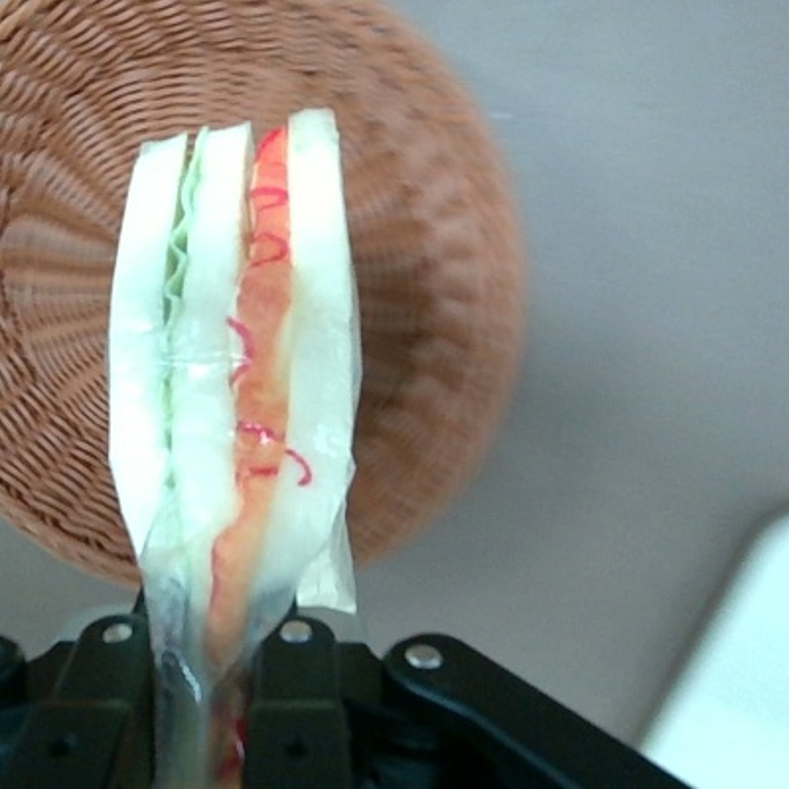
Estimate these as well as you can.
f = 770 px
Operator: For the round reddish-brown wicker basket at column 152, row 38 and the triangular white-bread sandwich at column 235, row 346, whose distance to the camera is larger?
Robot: the round reddish-brown wicker basket
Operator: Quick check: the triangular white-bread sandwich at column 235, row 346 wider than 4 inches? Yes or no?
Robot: no
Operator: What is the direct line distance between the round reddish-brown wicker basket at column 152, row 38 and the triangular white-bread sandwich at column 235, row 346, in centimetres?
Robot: approx. 24.7 centimetres
